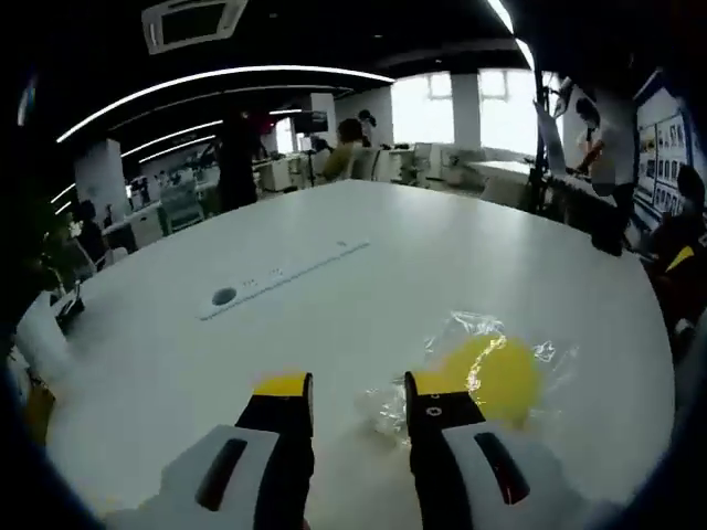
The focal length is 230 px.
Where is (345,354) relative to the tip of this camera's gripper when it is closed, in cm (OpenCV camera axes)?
(-0.9, 3.1, 7.7)

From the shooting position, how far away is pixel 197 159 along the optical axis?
4338 mm

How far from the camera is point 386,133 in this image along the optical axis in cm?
508.4

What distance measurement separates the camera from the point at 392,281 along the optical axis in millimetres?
298

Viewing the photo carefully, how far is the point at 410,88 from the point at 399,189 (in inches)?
200.92

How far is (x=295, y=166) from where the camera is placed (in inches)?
205.93

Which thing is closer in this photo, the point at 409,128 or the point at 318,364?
the point at 318,364

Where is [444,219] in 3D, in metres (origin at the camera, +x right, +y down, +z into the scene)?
(0.192, -0.103, 0.487)

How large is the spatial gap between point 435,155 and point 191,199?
4253mm

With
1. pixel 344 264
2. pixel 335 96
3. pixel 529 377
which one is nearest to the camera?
pixel 529 377

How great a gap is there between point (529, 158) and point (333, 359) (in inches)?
181.35

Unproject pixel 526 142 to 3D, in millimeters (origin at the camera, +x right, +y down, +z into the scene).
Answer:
(2995, -2182, 2916)

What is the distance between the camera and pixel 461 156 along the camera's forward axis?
384.0 centimetres

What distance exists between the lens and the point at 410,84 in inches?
158.85

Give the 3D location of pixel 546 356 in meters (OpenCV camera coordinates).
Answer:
(0.182, 0.088, 0.158)

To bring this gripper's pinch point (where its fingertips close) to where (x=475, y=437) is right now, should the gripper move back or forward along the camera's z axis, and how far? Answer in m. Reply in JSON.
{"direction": "back", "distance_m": 0.075}

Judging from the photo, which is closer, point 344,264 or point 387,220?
point 344,264

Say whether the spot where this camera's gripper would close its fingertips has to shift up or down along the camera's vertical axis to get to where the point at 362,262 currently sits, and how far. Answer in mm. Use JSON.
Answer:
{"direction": "up", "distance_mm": 55}

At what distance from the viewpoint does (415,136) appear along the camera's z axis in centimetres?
456.4

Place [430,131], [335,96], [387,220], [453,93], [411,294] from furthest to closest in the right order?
[335,96], [430,131], [453,93], [387,220], [411,294]

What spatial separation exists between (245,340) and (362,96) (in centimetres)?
670.4

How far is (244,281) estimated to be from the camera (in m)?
0.327

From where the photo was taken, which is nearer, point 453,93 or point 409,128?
point 453,93

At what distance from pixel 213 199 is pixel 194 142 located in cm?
364.7

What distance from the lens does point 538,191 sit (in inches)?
24.48

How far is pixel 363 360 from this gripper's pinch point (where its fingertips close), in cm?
7.8

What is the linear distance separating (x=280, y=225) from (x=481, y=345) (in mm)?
506
